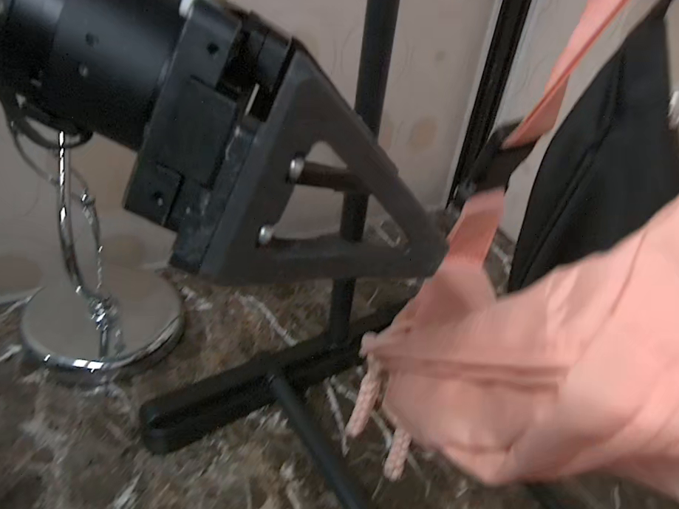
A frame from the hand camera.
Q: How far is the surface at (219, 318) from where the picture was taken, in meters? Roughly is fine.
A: 0.58m
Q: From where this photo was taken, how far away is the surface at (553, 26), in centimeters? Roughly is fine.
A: 69cm
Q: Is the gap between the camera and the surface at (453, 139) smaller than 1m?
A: yep
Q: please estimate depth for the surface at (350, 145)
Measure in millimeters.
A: 150mm
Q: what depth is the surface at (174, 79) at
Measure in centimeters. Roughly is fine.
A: 15cm
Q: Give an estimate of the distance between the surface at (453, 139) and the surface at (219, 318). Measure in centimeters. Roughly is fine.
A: 49cm
